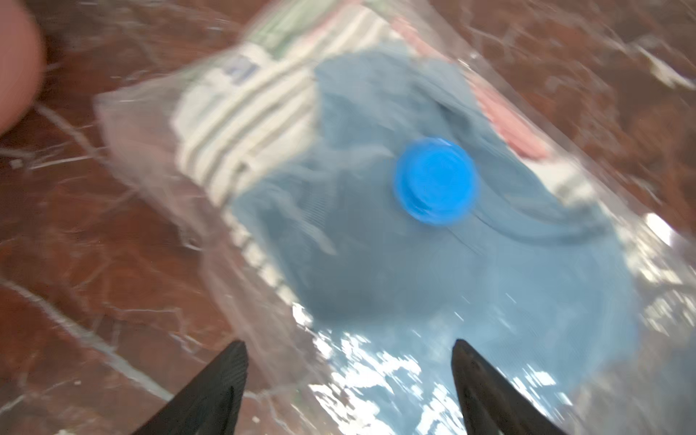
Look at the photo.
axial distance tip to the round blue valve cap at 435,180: 8.2 cm
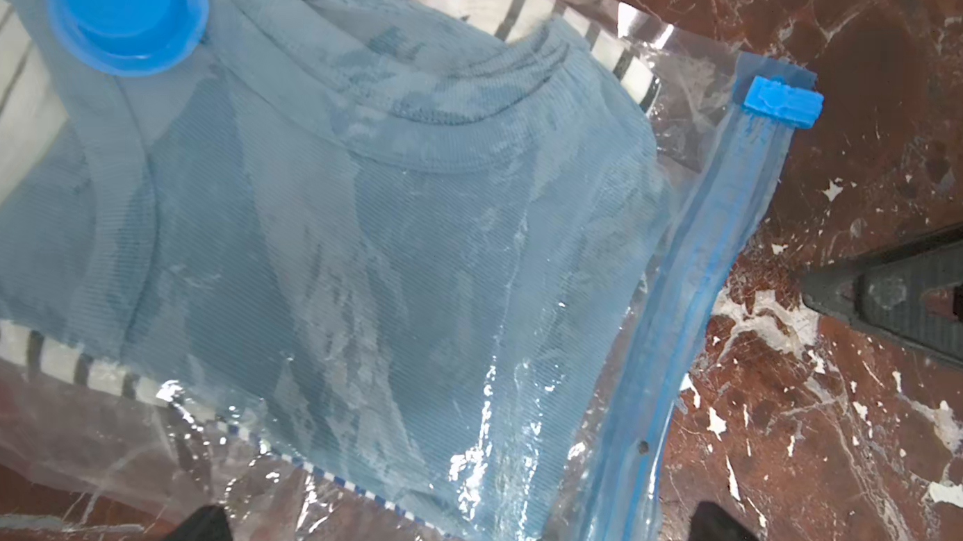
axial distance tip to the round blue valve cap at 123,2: 11.6 cm
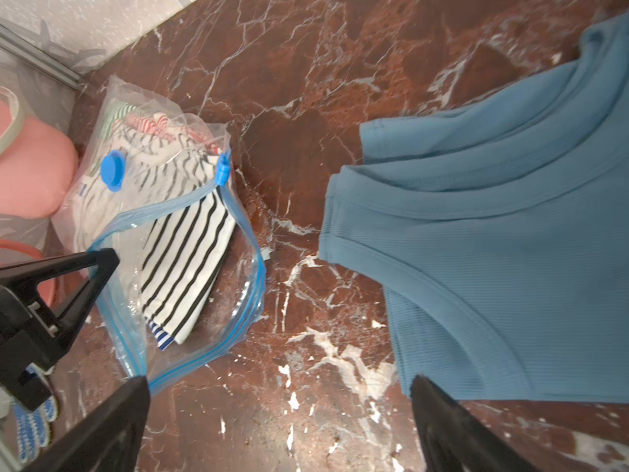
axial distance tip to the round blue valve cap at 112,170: 28.7 cm
